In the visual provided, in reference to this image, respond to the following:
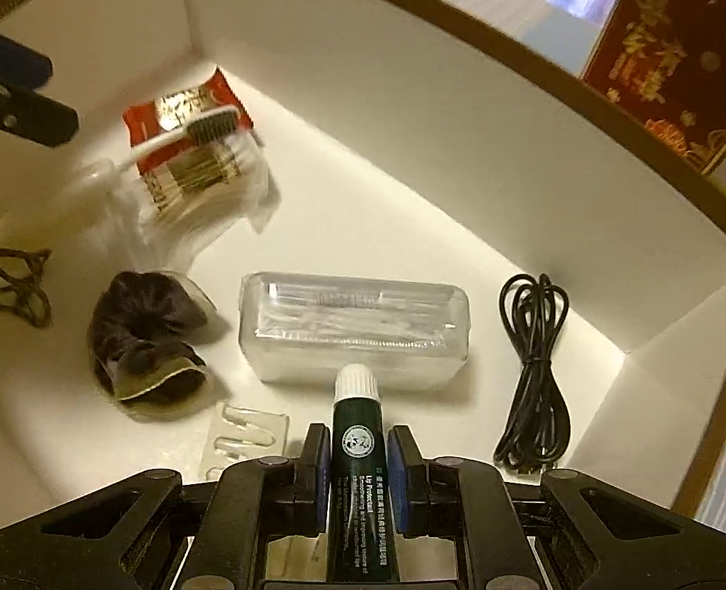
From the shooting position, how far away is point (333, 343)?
0.18 meters

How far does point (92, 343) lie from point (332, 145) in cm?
16.9

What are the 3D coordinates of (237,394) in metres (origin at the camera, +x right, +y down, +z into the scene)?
(-0.055, 0.044, 0.222)

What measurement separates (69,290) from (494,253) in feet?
0.72

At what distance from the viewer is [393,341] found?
0.607ft

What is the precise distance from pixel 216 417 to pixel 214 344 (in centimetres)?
6.3

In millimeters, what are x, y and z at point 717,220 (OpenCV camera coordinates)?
(132, -29, 160)

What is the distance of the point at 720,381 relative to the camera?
132 millimetres

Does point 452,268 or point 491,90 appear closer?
point 491,90

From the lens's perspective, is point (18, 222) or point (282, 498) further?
point (18, 222)

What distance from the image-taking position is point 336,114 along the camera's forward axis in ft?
0.89

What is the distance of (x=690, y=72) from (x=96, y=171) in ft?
1.12

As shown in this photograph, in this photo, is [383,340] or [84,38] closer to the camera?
[383,340]

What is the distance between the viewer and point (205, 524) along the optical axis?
70 millimetres

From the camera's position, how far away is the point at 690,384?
0.15 m

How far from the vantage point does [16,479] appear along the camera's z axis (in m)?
0.17

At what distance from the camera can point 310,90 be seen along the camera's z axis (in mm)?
271

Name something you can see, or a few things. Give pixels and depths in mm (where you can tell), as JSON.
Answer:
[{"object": "box", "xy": [431, 111], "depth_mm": 226}, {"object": "coiled black cable", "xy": [535, 361]}, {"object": "clear plastic case", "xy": [354, 323]}, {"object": "toothbrush", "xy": [180, 135], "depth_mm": 253}, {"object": "dark green tube", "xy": [358, 445], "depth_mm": 122}]
